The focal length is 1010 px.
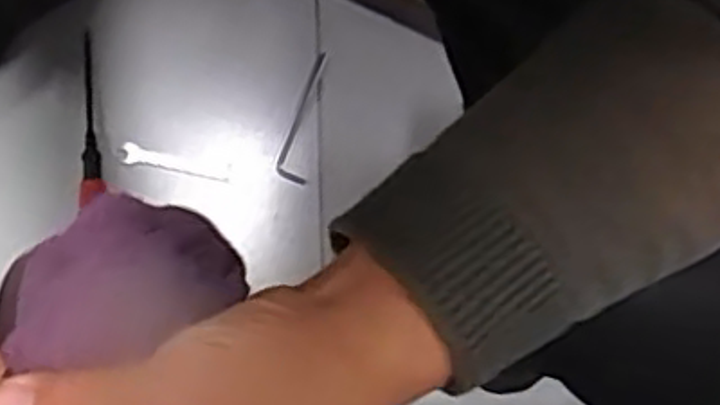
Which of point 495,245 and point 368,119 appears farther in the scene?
point 368,119

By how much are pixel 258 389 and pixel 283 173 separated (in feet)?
2.024

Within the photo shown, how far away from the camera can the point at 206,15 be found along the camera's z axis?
0.909 meters

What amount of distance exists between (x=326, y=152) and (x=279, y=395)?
617 mm

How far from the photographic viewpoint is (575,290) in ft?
1.124

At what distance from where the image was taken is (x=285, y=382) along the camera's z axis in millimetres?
294

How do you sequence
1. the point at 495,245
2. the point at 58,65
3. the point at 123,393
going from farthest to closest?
1. the point at 58,65
2. the point at 495,245
3. the point at 123,393

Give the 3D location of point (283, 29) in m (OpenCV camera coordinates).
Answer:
(-0.070, -0.158, 0.913)

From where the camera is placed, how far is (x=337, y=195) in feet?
2.925

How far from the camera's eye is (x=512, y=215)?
1.078ft

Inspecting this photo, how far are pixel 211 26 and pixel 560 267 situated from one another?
636 mm

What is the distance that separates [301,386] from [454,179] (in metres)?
0.104

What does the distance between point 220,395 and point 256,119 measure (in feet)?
2.086

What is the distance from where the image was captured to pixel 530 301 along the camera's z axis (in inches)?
13.21

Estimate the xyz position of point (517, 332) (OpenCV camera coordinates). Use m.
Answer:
(0.052, 0.043, 0.345)

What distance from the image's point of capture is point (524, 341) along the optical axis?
1.148ft

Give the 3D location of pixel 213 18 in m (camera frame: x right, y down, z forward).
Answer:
(-0.135, -0.168, 0.910)

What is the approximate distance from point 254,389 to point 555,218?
111 mm

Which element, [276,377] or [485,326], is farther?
[485,326]

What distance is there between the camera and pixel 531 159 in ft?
1.124

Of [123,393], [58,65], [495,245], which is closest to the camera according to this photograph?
[123,393]

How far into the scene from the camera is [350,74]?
90.8 centimetres

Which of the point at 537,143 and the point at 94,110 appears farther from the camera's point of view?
the point at 94,110
